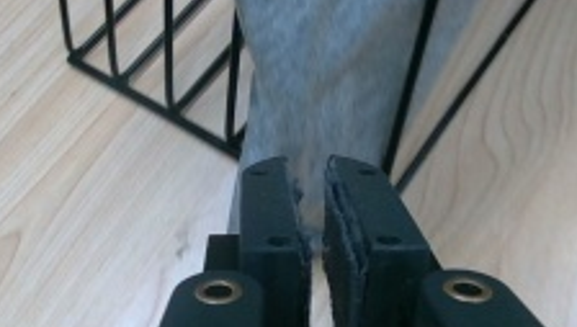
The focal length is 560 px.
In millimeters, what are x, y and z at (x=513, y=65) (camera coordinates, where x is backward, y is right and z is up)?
(-219, 85, 37)

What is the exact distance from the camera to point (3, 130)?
0.242m

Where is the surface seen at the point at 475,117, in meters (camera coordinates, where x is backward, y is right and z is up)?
(-0.210, 0.068, 0.017)

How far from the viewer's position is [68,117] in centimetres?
24.0

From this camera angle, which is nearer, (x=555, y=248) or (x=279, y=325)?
(x=279, y=325)

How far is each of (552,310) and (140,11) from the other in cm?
21.3

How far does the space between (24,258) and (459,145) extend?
167 millimetres

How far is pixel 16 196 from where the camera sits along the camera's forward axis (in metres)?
0.221

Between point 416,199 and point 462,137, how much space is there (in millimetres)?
30

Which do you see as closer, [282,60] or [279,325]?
[279,325]

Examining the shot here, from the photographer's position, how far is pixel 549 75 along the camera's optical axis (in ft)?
0.704

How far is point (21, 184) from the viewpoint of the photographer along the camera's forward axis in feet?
0.737

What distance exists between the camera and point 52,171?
0.741 ft

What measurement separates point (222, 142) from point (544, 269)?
0.121m

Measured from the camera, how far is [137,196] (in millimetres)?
213

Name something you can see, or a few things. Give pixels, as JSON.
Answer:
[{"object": "cloth", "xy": [341, 21]}]

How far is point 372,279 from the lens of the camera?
3.14 inches

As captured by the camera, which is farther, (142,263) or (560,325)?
(142,263)
